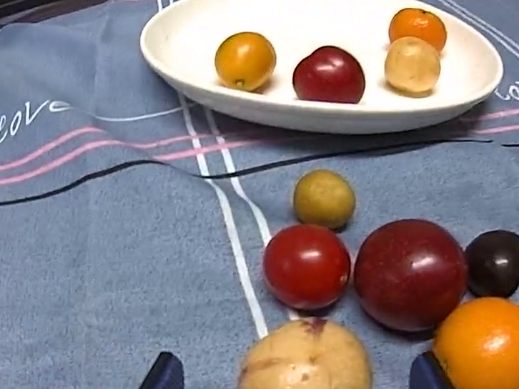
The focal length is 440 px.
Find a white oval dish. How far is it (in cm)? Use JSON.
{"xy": [301, 18], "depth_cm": 35.1}
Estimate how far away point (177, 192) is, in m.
0.19
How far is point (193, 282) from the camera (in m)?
0.17
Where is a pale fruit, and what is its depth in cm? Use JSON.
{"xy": [304, 380], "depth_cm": 11.9}
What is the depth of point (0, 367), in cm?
13.7
